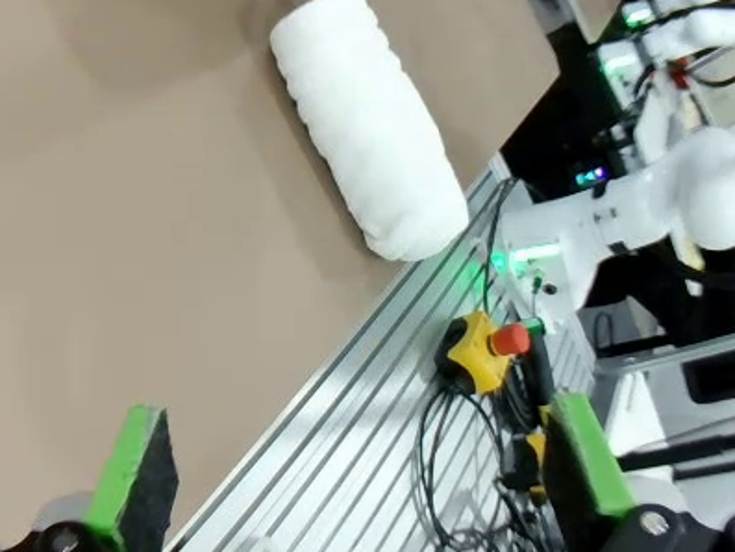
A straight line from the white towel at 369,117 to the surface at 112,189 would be 0.20 m long.
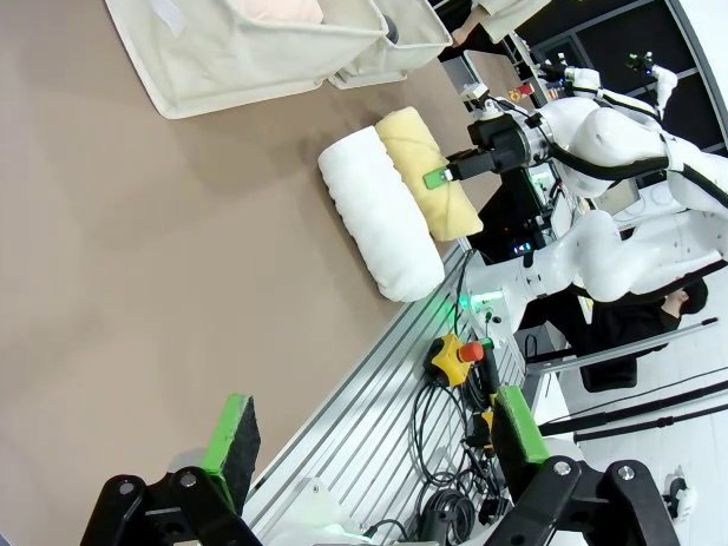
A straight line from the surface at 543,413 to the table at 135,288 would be 1.13 m long.
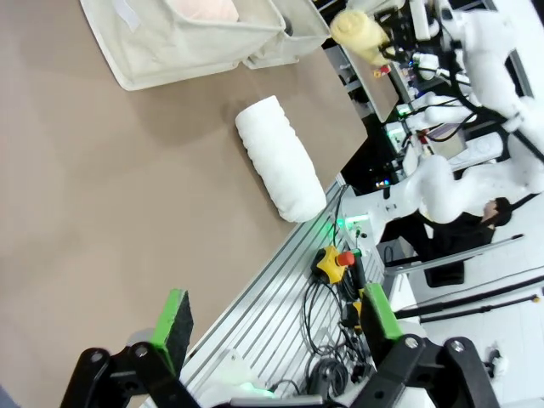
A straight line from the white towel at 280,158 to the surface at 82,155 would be 0.29 m long.
